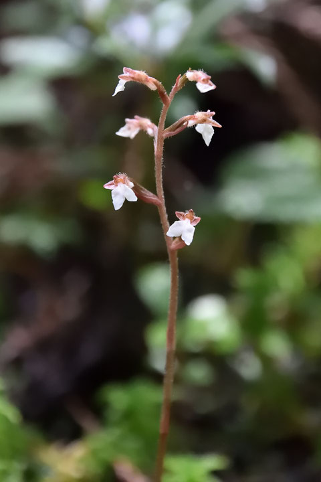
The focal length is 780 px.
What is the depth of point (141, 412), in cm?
22.2
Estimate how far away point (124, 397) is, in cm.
22.4
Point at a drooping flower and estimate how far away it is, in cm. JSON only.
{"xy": [136, 78], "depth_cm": 15.5}
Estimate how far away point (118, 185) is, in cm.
15.8
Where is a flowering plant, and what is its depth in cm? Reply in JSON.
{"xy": [177, 227], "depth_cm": 15.8}
